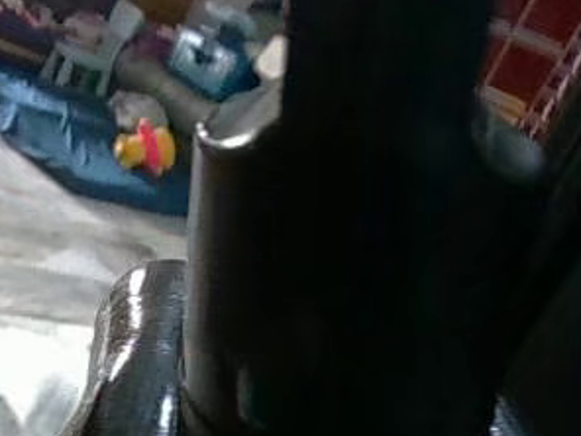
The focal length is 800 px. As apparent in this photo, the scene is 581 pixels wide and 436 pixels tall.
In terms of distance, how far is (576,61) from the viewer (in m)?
0.65

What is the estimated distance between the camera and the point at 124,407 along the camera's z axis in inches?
2.54

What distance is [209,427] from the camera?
5.7cm

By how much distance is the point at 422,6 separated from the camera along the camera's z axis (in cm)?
6.1

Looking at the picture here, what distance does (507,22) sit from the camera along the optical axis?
0.69 m
